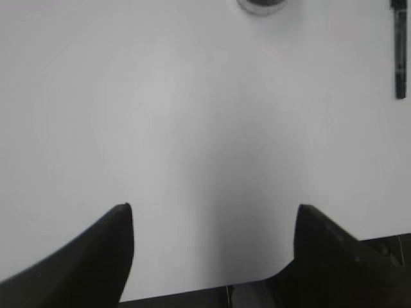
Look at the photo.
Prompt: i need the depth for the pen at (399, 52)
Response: The depth of the pen at (399, 52) is 33.6 cm.

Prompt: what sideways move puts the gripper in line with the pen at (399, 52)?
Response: Measured sideways from the fingers, the position of the pen at (399, 52) is 20.1 cm right.

